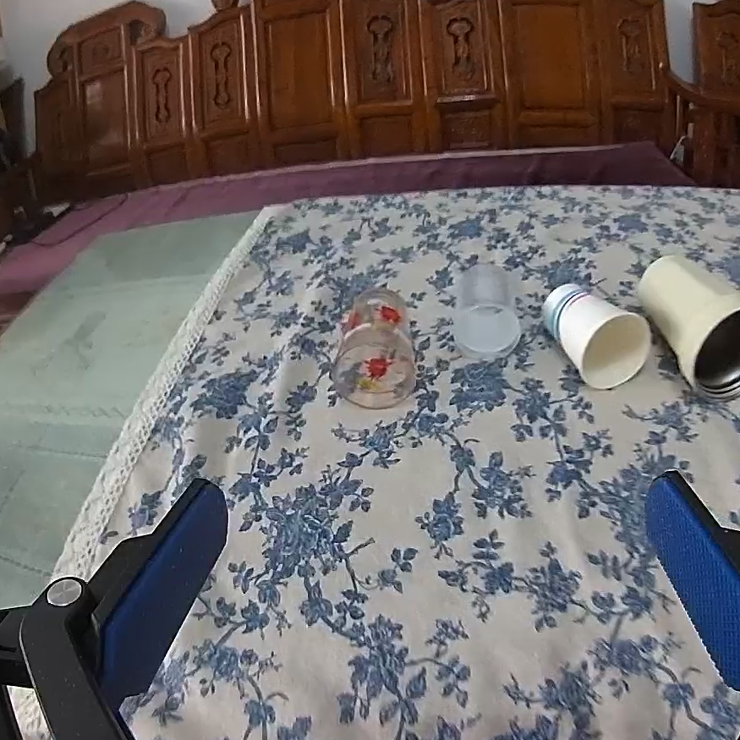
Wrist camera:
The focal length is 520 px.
Input: Split the photo with one vertical cut so the faint translucent cup at (487, 329) and the tall cream tumbler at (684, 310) land in different parts: is the faint translucent cup at (487, 329) in the right or left part?
Output: left
Input: Suppose the robot spins its wrist half a turn around the camera's viewing axis. Would the faint translucent cup at (487, 329) then appear right or left of the tall cream tumbler?
Output: right
Input: To move the white paper cup at (605, 341) away from the middle of the image, do I slide it left or right?
Output: right
